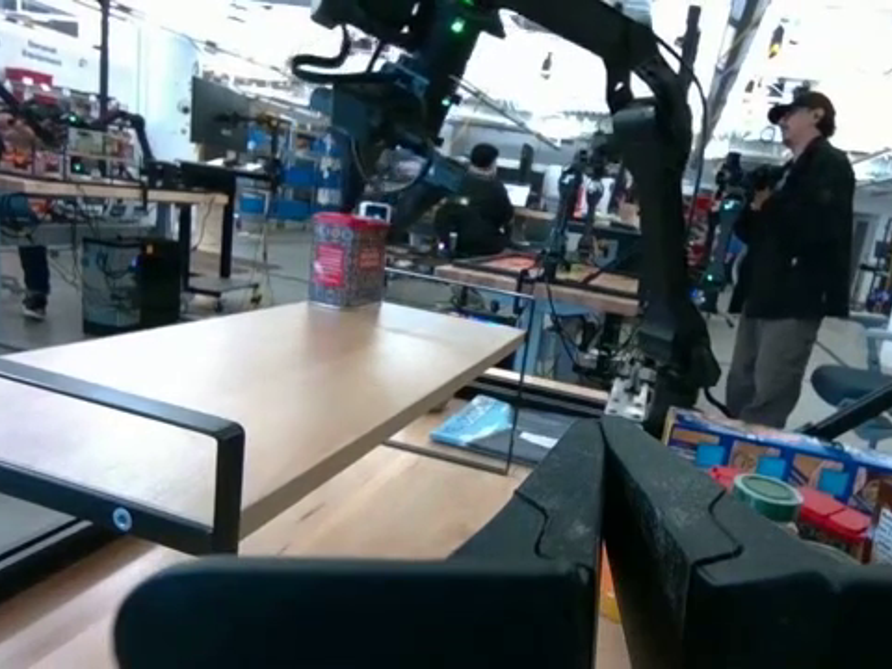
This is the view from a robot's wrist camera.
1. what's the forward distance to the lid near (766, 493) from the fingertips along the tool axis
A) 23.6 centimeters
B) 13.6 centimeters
A
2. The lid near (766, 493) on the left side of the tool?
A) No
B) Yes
A
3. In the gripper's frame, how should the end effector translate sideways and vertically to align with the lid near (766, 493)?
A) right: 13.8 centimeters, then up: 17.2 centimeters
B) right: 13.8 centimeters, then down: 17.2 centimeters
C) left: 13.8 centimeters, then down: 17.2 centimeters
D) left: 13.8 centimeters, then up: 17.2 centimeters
B
